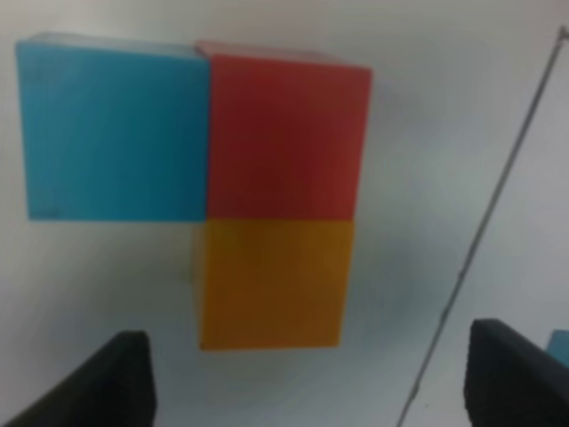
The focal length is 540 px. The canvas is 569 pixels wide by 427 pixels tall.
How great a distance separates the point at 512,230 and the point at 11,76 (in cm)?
19.3

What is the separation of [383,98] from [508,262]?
9.5cm

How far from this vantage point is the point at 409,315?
22.7 centimetres

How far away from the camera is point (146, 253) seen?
0.186 metres

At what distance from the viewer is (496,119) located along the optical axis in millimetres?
207

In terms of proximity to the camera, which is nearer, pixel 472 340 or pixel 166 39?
pixel 472 340

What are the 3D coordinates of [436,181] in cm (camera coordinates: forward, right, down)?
(21.0, 5.8, -1.2)

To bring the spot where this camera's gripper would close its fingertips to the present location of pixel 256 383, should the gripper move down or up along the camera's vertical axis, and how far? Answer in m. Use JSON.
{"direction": "down", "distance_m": 0.038}

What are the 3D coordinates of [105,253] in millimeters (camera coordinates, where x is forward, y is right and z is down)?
(183, -61, 13)

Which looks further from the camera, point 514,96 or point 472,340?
point 514,96

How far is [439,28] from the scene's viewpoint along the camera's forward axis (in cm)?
19.0

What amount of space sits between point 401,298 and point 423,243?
0.082 ft

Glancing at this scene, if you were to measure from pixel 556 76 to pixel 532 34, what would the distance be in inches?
0.80

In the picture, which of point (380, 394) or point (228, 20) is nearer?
point (228, 20)

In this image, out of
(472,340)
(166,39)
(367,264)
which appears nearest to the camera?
(472,340)

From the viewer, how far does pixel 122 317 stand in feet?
0.626

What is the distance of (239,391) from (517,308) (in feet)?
0.416

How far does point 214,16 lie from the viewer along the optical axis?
0.169 m

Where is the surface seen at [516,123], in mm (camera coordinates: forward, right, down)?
(209, 88, -35)

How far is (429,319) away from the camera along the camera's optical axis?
0.230 m

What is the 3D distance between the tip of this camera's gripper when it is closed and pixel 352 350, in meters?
0.112

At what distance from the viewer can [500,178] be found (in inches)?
8.53

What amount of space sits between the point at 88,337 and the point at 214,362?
4.7cm

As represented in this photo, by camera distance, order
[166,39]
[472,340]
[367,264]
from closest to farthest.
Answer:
[472,340]
[166,39]
[367,264]

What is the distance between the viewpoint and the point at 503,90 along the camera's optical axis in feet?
0.669

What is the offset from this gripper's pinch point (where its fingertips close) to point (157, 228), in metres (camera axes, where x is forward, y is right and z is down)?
(0.063, -0.046, -0.025)

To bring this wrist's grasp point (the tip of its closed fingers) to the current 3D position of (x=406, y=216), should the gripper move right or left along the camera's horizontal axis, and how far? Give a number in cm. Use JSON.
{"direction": "right", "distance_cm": 4.4}
